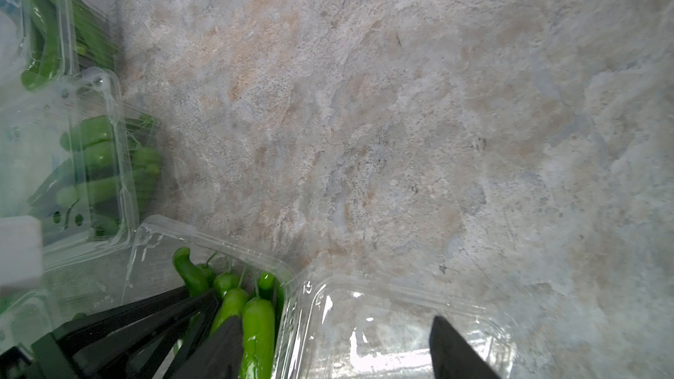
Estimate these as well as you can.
how far to the curved green pepper @ <192, 275> from the fingertips
1) 2.9 in 2) 6.3 in
2
Horizontal alignment with the container @ <58, 179> requires moving which way, left or right?
1) right 2) left
2
How far forward along the tool axis does the container @ <58, 179> sit relative to the gripper's fingertips?
1) 4.0 in 2) 2.2 in
1
